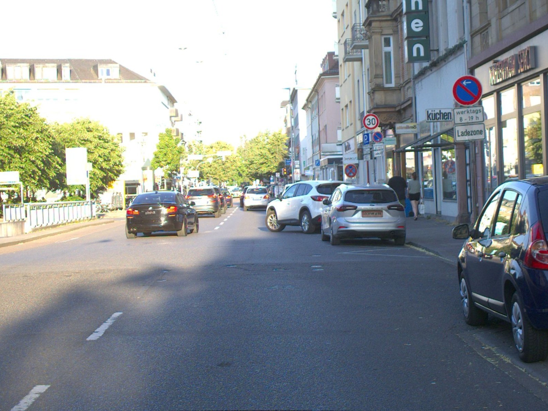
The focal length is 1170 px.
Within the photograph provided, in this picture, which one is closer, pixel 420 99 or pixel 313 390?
pixel 313 390

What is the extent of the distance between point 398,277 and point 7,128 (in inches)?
2287

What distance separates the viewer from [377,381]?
920 centimetres

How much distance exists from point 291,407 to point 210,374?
1.50m

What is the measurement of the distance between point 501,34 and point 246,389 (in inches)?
912

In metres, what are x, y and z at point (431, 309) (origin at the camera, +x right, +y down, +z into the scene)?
(1.87, 1.22, 13.94)

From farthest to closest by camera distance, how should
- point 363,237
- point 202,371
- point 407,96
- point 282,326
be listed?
point 407,96 → point 363,237 → point 282,326 → point 202,371

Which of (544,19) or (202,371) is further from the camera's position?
(544,19)

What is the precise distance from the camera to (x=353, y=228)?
27.4 meters

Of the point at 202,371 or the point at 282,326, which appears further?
the point at 282,326

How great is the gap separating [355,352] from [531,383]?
198 cm

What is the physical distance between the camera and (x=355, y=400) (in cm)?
833

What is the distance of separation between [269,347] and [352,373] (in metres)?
1.61

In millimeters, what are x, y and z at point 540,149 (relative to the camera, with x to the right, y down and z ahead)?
(6609, -1390, 29192)

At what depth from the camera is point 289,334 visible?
39.1 ft

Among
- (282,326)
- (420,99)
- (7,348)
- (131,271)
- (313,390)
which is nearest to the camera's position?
(313,390)

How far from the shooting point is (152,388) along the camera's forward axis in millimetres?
8768

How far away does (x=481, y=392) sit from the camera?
343 inches

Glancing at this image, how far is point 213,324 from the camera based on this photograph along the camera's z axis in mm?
12713

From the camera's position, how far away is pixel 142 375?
9295mm

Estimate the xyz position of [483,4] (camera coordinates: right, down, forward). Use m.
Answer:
(5.82, -5.54, 32.64)

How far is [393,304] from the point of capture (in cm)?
1443

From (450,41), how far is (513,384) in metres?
30.5
